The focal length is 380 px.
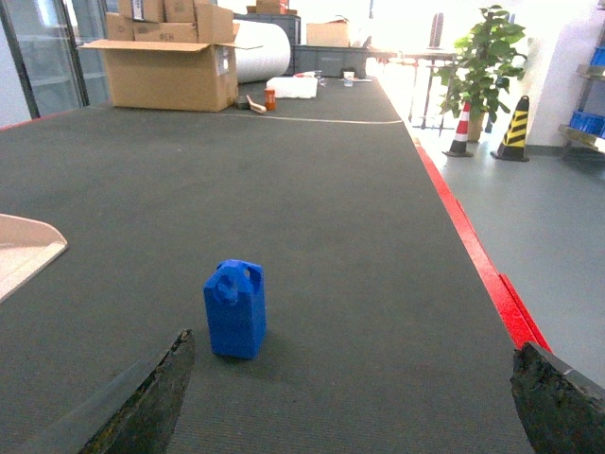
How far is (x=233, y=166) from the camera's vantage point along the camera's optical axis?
0.91 meters

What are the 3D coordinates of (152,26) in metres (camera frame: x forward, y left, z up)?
(1.413, 0.597, 0.796)

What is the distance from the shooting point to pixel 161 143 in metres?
1.08

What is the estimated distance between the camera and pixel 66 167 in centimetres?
87.1

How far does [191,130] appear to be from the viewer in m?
1.23

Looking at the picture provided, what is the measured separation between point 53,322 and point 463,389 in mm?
429

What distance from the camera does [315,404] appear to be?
0.32 meters

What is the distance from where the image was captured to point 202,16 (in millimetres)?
1374

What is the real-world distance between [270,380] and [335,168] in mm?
651

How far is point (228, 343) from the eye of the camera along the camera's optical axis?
36.0 cm

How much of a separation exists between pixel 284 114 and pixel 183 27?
1.591ft

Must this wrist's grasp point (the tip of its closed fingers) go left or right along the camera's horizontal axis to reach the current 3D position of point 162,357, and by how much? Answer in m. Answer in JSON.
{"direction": "left", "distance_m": 0.042}

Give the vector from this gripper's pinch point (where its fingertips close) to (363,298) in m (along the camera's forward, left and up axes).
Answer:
(0.359, -0.056, -0.054)

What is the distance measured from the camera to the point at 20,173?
82.9cm

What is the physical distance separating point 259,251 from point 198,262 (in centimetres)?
8.9

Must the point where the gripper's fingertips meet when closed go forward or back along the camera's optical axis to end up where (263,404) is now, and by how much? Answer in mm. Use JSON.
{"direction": "forward", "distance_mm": 222}

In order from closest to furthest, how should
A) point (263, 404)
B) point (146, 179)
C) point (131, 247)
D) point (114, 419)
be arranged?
point (114, 419) → point (263, 404) → point (131, 247) → point (146, 179)

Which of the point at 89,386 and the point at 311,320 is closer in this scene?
the point at 89,386

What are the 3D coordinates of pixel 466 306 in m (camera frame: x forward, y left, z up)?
(0.452, -0.187, -0.086)

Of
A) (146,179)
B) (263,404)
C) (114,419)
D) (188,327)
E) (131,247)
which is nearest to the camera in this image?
(114,419)

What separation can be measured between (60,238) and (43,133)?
804 millimetres

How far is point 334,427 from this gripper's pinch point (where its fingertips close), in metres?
0.24

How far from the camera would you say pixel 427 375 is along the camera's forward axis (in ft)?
1.17

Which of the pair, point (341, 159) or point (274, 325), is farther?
point (341, 159)

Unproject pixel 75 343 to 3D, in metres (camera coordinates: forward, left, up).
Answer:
(0.382, 0.240, -0.110)

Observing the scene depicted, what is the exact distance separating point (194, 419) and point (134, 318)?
6.24 inches

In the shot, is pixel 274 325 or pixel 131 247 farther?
pixel 131 247
